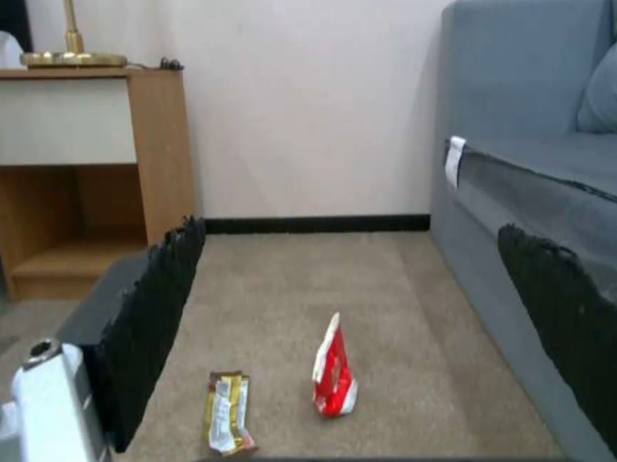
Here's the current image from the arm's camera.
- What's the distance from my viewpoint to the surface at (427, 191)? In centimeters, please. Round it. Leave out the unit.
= 123
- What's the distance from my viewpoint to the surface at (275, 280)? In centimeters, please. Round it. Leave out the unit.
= 100
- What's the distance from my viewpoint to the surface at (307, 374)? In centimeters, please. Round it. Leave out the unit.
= 69
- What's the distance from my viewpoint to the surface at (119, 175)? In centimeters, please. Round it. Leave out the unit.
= 118
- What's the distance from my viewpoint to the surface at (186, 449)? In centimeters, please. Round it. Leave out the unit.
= 56
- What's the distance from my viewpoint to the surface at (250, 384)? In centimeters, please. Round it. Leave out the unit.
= 67
